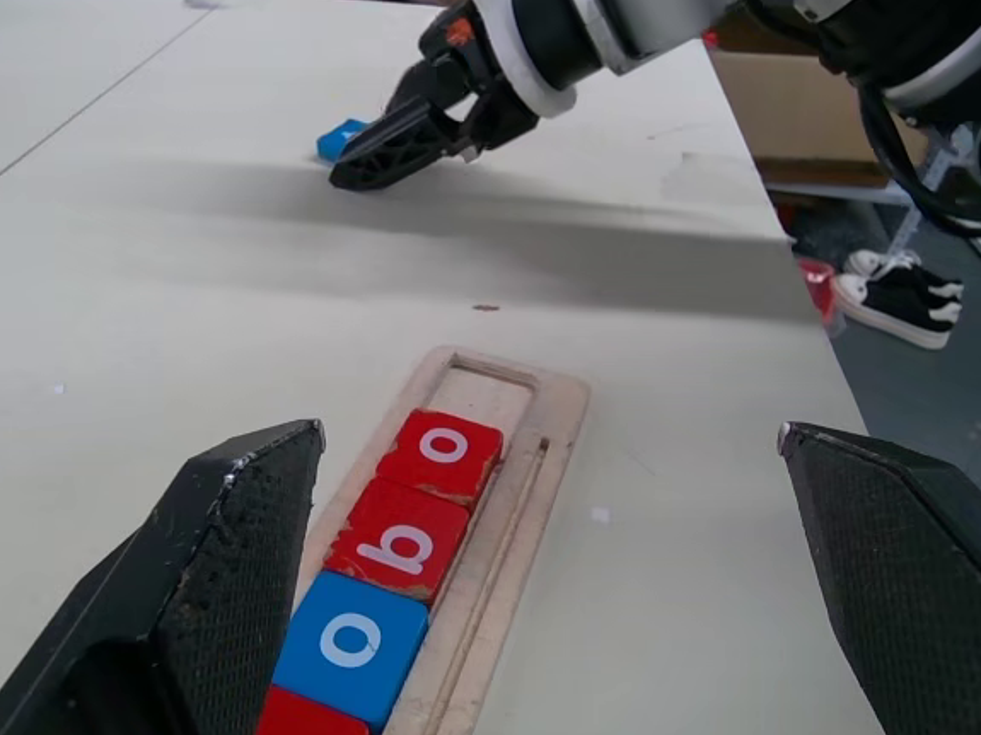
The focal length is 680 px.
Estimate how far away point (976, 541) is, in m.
0.065
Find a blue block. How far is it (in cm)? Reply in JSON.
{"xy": [352, 642], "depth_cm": 15.6}
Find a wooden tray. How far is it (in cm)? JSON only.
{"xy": [538, 406], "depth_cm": 22.1}
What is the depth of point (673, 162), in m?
0.366
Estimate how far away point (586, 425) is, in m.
0.221
